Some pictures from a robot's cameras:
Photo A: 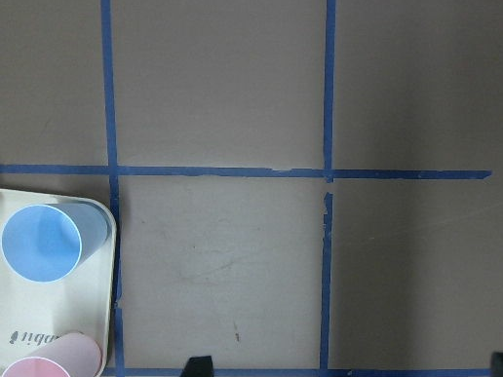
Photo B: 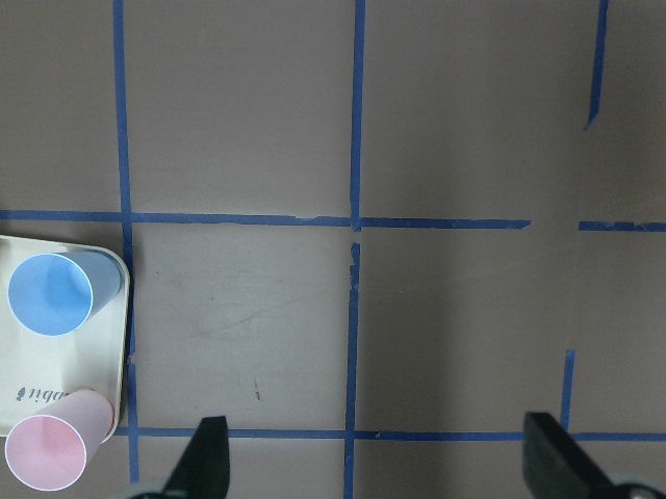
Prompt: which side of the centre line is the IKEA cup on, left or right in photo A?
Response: Left.

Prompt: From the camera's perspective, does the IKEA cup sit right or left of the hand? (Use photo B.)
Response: Left.

